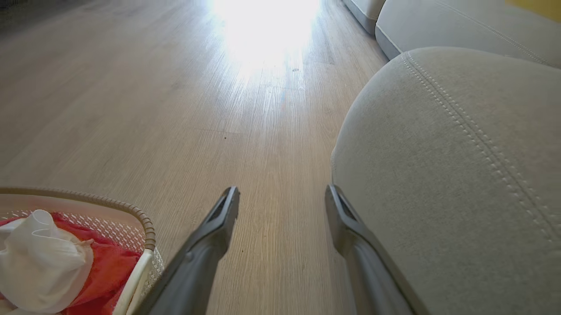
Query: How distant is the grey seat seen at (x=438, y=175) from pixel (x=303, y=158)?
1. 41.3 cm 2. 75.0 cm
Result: 1
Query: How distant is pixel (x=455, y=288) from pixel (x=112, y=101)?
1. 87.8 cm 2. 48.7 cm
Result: 1
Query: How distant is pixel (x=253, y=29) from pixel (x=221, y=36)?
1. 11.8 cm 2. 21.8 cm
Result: 2
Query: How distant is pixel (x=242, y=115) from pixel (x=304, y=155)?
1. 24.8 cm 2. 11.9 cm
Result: 1
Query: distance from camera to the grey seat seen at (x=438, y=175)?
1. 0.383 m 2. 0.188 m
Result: 2
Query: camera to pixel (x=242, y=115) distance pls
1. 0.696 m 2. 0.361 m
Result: 1
